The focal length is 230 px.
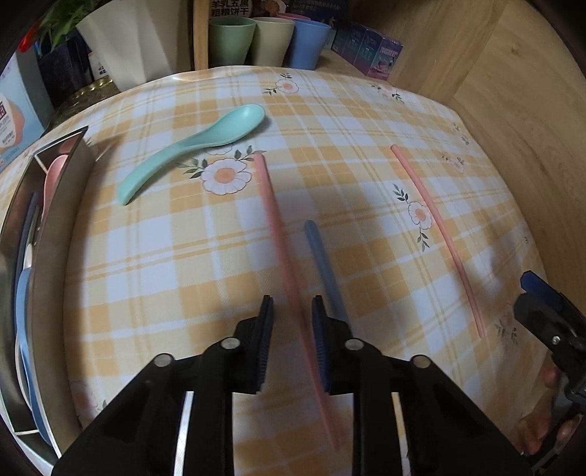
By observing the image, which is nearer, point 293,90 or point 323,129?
point 323,129

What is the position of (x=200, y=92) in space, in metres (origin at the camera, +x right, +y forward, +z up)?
(-0.108, 0.206, 0.177)

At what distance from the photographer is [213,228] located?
145 mm

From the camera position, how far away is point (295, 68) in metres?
0.33

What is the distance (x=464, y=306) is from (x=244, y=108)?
10.61 inches

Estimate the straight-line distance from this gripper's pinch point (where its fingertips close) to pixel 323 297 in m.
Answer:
0.02

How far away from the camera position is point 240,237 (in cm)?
14.6

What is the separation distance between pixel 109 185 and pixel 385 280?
9.37 inches

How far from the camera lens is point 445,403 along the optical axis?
45 mm

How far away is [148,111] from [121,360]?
0.25 meters

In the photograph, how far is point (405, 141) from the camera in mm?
239

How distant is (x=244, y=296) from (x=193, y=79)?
276mm

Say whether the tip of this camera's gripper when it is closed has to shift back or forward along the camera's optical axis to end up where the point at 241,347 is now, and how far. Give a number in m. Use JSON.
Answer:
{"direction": "back", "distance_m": 0.054}

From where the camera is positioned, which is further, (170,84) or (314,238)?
(170,84)

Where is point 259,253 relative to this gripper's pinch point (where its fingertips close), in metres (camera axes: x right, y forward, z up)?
(-0.021, 0.013, 0.028)

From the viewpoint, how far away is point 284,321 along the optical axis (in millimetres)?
128

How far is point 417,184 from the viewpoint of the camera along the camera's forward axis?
20.5 cm

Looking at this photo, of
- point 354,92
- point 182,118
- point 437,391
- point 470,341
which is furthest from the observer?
point 354,92

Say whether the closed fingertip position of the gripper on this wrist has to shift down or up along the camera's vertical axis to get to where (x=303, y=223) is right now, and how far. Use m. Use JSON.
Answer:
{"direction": "up", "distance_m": 0.049}

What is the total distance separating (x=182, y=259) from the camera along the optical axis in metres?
0.13

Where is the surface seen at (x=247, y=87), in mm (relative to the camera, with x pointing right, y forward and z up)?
(-54, 224, 191)

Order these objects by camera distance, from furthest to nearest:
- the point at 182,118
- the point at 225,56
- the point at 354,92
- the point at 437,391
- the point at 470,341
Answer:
1. the point at 354,92
2. the point at 225,56
3. the point at 182,118
4. the point at 470,341
5. the point at 437,391

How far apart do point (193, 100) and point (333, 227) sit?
21.1 cm

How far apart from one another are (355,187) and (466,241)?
0.14 m

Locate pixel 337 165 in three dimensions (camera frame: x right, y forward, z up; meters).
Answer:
(0.041, 0.191, 0.070)

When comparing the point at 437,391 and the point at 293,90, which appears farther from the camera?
the point at 293,90

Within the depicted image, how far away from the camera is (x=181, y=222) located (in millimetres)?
142
